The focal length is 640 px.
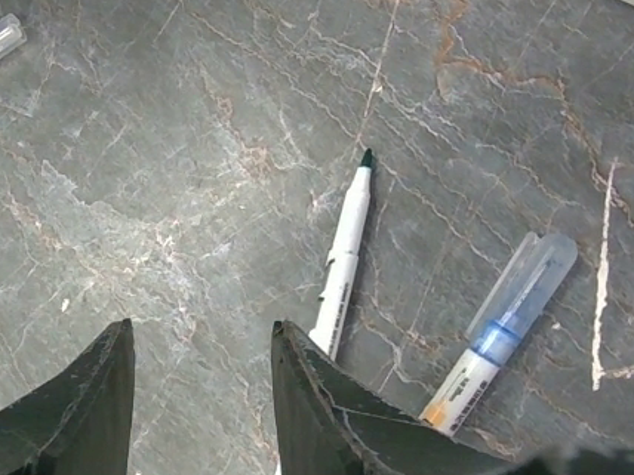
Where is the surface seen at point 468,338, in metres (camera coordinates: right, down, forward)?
(0.047, 0.032, 0.212)

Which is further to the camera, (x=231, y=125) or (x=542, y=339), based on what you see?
(x=231, y=125)

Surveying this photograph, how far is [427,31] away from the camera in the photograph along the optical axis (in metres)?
0.226

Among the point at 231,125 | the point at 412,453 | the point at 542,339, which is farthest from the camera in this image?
the point at 231,125

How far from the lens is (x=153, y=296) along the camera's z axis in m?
0.236

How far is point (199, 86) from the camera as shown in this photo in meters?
0.241

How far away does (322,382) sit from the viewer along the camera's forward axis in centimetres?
10.6

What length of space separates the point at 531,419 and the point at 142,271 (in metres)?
0.141

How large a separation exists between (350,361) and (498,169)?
0.079m

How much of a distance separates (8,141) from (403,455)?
0.237 m

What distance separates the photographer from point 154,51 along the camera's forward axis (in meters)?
0.246

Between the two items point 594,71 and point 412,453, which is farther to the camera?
point 594,71

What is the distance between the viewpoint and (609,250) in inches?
8.22

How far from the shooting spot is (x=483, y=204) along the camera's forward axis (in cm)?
21.7

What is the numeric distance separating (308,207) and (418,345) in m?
0.059

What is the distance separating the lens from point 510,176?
8.52 inches

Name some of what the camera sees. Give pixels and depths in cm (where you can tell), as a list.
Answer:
- white green-tipped pen (334, 307): 21.2 cm
- clear cap (496, 335)

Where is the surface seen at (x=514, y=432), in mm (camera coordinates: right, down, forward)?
(60, 61, 208)
